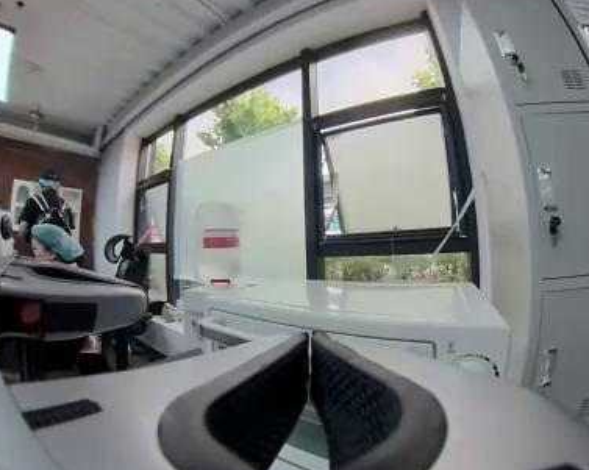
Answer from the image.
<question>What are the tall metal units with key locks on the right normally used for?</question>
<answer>Storing belongings securely</answer>
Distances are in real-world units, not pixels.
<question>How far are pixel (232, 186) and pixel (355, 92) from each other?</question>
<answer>Looks like 1.19 m.</answer>
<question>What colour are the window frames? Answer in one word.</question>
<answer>Black</answer>
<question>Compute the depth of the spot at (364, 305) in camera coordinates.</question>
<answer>The camera is 0.30 m from the spot at (364, 305).</answer>
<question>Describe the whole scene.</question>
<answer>This is an indoor room with large, partly frosted windows, one of them tilted open, and trees and plants visible outside. A white appliance stands in front of the windows behind a pair of dark gripper fingers, with metal lockers on the right. On the left, people wearing head coverings can be seen near a brick wall and some dark equipment.</answer>
